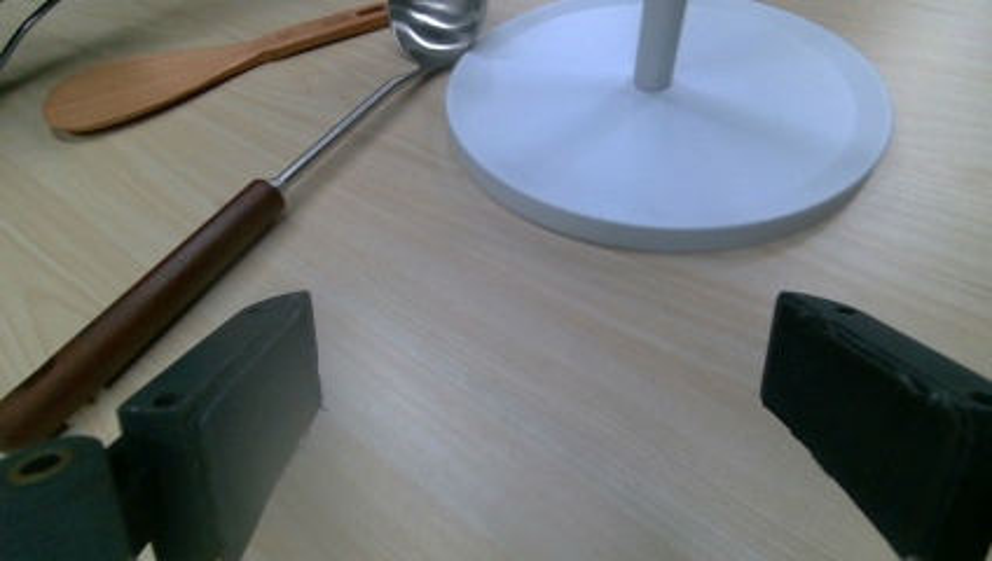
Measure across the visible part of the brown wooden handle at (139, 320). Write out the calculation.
Real span ~ 1.9 cm
Edge pixels: (120, 298), (155, 339)
Span in the image = sqrt((155 - 120)**2 + (339 - 298)**2) = 54 px
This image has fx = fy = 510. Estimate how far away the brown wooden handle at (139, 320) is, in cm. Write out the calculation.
Distance = focal length * real span / span in the image = 510 * 1.9 / 54 = 17.9 cm
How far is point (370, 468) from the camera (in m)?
0.153
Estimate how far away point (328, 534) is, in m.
0.142
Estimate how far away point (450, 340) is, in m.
0.179
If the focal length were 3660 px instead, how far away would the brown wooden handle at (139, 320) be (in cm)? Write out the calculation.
Distance = focal length * real span / span in the image = 3660 * 1.9 / 54 = 128.8 cm
